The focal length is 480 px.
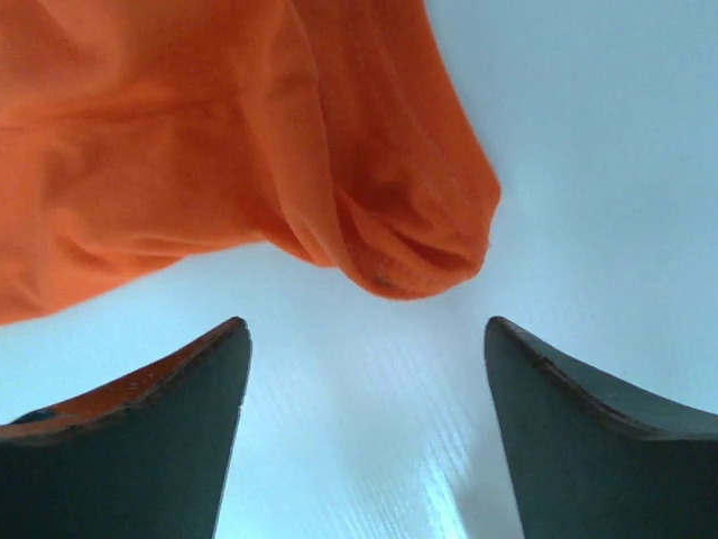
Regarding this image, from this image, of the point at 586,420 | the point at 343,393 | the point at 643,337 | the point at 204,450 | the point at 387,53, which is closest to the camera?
the point at 586,420

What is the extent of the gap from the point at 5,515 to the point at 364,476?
184 mm

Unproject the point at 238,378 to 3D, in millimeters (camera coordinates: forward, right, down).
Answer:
(138, -34, 31)

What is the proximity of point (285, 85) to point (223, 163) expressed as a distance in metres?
0.038

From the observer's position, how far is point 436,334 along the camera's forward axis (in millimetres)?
196

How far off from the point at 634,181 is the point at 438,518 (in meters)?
0.169

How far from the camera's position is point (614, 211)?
0.563 feet

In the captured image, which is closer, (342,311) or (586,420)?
(586,420)

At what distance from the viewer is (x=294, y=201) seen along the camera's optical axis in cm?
16.6

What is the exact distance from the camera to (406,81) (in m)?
0.165

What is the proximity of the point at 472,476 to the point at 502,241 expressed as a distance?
0.108 meters

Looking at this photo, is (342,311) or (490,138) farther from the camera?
(342,311)

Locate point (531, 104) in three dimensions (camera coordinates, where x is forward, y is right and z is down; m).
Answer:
(0.166, 0.060, -0.057)

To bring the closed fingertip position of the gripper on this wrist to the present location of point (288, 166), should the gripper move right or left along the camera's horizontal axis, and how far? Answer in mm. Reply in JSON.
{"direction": "left", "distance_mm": 26}

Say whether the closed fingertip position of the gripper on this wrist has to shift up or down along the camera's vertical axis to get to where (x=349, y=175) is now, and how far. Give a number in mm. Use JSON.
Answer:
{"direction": "up", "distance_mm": 52}

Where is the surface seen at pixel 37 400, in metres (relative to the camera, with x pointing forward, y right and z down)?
(0.235, -0.156, 0.064)

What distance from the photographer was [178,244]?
181mm

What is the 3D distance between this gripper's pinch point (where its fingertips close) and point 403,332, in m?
0.052

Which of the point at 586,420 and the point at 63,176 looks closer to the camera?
the point at 586,420

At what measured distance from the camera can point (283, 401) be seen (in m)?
0.215

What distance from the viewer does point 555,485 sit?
3.59 inches

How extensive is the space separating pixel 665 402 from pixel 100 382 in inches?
9.01

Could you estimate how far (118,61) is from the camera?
0.559ft

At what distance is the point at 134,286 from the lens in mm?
209

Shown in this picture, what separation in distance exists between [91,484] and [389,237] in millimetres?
120

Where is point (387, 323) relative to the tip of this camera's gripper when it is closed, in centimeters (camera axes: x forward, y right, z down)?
(4.8, 1.0, 0.4)

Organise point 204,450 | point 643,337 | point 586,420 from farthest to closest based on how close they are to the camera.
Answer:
point 643,337 > point 204,450 > point 586,420
